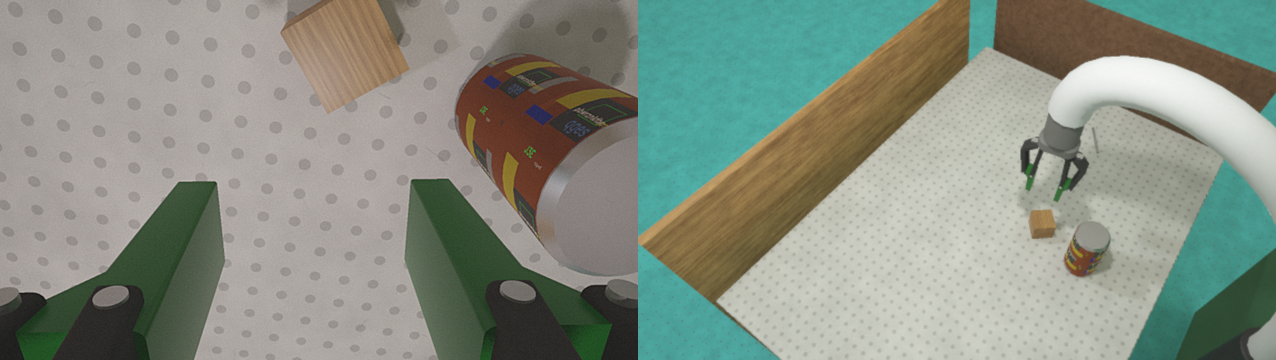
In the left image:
fingertips to the can located at x=559, y=158 along approach axis: 0.050 m
side offset from the jaws to the can located at x=559, y=158: Right by 0.086 m
